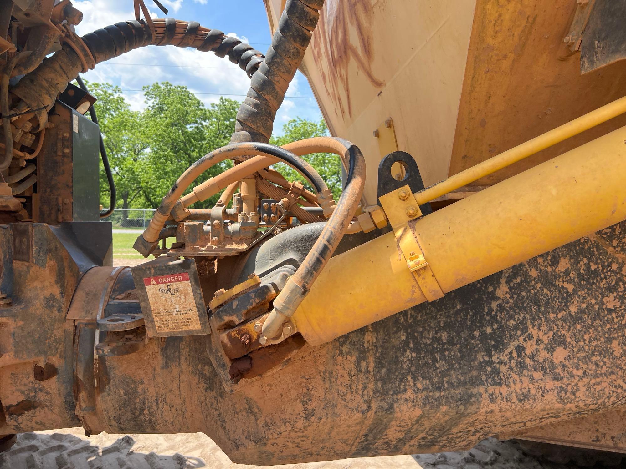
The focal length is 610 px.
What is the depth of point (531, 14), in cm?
119.7
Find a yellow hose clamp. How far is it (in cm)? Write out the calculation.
Location: (407, 239)
Edges: (392, 190), (431, 300)
Size in pixels = sqrt((431 - 392)^2 + (300 - 190)^2) = 117 px
Actual size ≈ 23.5 cm
Depth = focal length * actual size / size in pixels = 610 * 23.5 / 117 = 122.5 cm
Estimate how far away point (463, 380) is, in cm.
131.1
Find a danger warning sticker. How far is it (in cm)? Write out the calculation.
Location: (172, 302)
Edges: (159, 275), (185, 330)
Size in pixels = sqrt((185 - 159)^2 + (330 - 275)^2) = 61 px
Actual size ≈ 13.4 cm
Depth = focal length * actual size / size in pixels = 610 * 13.4 / 61 = 134.0 cm
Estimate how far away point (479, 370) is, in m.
1.307
